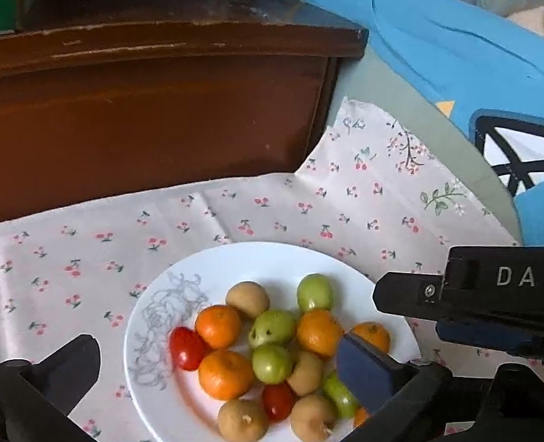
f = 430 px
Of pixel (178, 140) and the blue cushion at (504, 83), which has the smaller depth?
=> the blue cushion at (504, 83)
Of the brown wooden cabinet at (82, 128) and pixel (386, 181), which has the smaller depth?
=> the brown wooden cabinet at (82, 128)
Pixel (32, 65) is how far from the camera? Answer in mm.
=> about 247 millimeters
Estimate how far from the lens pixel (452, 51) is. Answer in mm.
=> about 311 millimeters
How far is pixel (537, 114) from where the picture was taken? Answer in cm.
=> about 26.0 centimeters
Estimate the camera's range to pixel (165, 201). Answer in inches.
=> about 15.0 inches
